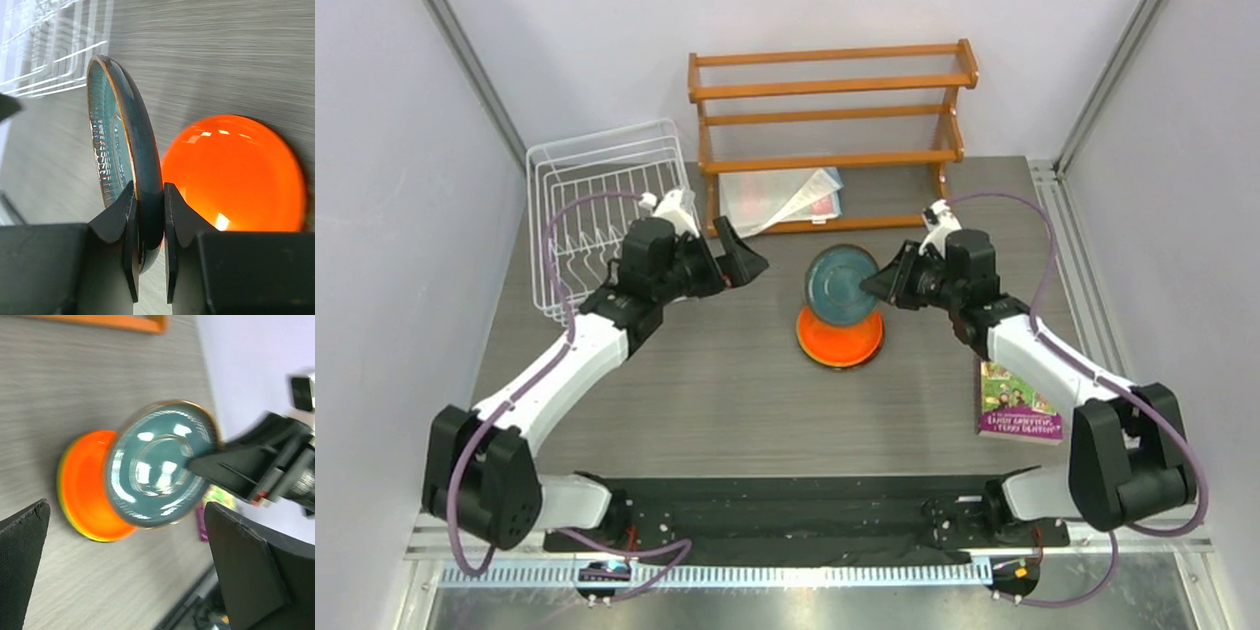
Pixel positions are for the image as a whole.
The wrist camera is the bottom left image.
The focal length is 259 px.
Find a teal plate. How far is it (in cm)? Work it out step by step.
Pixel: (161, 472)
Opposite edges: (146, 527), (173, 401)
Span in the image = √((173 - 146)² + (527 - 401)²) = 129 px
True span ≈ 13.0 cm
Depth = focal length × true span / span in the image = 259 × 13.0 / 129 = 26.1 cm
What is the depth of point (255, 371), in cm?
68.4
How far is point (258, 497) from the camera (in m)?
0.28
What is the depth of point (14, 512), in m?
0.29
